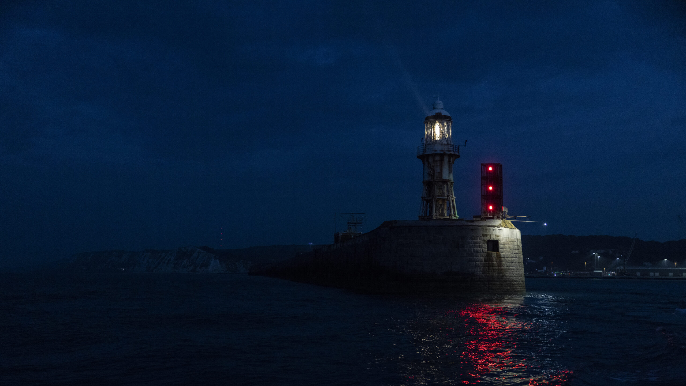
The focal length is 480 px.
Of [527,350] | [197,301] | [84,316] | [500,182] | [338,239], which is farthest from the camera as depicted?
[338,239]

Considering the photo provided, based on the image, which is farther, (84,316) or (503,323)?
(84,316)

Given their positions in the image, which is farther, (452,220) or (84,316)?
(452,220)

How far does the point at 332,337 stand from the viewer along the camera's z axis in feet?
53.9

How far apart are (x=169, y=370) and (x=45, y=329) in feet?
34.8

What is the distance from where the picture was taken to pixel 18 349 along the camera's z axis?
14.2m

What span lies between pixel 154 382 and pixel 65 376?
7.61 ft

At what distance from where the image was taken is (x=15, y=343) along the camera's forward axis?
1531cm

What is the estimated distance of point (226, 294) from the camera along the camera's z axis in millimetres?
43344

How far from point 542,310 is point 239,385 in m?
21.2

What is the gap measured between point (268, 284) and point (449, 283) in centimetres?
4219

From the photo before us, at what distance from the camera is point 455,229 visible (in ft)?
114

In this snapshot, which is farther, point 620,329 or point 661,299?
point 661,299

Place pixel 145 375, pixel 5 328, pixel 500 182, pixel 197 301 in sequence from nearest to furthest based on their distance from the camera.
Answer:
pixel 145 375 → pixel 5 328 → pixel 197 301 → pixel 500 182

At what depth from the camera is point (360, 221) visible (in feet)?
246

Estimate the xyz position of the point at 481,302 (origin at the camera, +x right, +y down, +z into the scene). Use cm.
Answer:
(873, 692, 3027)

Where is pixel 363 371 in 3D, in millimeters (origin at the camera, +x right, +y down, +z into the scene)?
(474, 4197, 11219)

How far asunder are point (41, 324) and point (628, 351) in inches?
875

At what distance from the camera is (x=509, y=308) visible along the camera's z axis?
26359 millimetres

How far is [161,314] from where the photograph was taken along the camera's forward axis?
24.3 m

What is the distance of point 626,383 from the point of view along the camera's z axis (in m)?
10.2

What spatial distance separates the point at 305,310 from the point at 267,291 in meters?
24.9

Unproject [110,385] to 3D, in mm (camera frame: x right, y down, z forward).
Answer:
(-4830, 4007, 9938)
